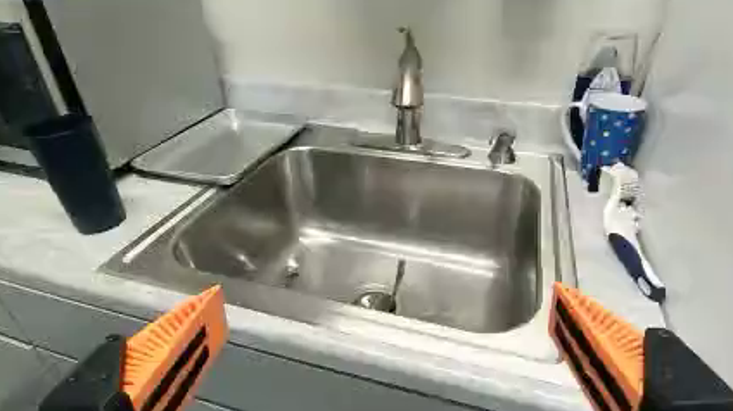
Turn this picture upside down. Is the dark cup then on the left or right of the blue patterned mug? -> right
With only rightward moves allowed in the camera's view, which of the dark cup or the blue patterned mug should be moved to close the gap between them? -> the dark cup
